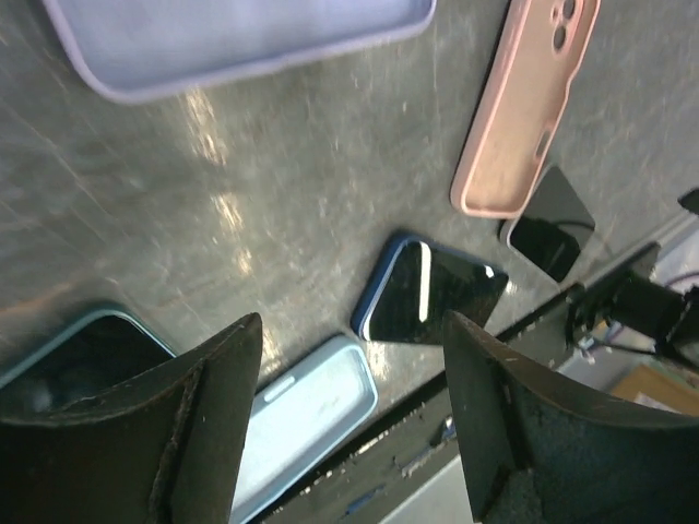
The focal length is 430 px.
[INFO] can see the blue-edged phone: YES
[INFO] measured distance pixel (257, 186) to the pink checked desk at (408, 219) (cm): no pink checked desk in this image
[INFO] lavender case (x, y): (241, 37)
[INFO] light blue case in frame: YES
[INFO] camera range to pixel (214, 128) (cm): 16.8
